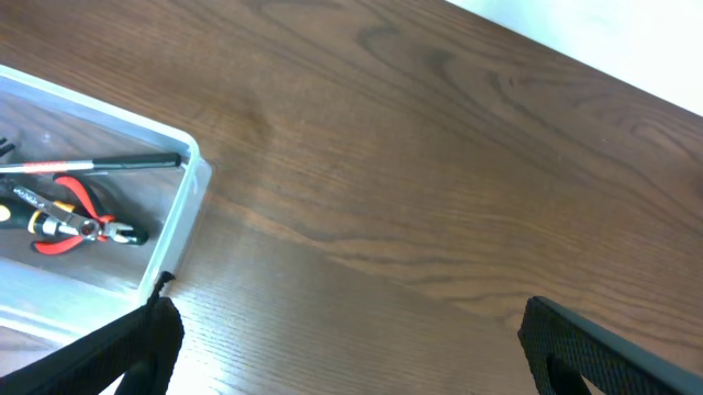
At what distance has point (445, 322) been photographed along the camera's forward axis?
0.407 metres

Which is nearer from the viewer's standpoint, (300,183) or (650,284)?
(300,183)

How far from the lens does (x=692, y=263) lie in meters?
0.451

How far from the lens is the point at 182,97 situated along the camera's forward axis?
399mm

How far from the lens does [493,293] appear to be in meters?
0.417

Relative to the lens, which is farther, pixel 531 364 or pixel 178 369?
pixel 178 369

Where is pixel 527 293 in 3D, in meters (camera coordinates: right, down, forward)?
(0.214, 0.116, 0.422)

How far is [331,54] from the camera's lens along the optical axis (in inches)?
16.71

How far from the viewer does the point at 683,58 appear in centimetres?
40.2

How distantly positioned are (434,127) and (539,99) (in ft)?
0.482

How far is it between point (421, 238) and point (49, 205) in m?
0.384

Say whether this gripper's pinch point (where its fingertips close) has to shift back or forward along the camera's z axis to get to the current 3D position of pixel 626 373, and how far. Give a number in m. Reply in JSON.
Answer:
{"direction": "back", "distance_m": 0.033}

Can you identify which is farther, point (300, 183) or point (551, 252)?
point (551, 252)

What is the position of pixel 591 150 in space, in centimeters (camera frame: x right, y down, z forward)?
(31.1, -5.8, 45.1)

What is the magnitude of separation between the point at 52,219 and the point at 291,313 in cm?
25.2

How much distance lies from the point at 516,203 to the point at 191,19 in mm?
442

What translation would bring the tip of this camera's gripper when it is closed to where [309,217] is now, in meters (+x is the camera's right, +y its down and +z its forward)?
(-0.044, -0.010, 0.307)

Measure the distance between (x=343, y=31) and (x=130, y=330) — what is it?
423mm

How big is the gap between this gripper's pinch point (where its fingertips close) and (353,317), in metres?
0.317

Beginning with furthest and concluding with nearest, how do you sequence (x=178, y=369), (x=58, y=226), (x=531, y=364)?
(x=178, y=369), (x=58, y=226), (x=531, y=364)

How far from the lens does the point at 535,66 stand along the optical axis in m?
0.454

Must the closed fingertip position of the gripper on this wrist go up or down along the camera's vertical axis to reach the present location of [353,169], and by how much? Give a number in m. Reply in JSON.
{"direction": "up", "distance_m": 0.065}

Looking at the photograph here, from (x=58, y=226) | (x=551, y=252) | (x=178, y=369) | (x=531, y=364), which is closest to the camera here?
(x=531, y=364)

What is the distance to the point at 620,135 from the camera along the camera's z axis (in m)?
0.458

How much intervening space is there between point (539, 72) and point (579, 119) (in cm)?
7.8

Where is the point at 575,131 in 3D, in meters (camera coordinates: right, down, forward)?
(0.290, -0.083, 0.451)

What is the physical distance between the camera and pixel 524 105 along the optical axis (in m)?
0.447
